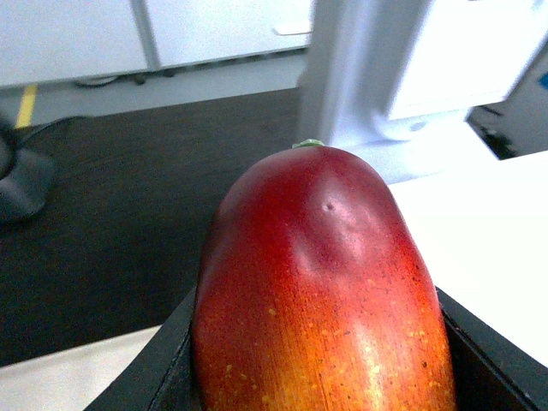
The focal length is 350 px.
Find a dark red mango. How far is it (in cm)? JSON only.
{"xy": [321, 292], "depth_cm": 6.9}
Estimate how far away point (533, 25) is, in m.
0.266
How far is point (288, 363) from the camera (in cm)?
6.5
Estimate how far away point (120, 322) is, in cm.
33.3
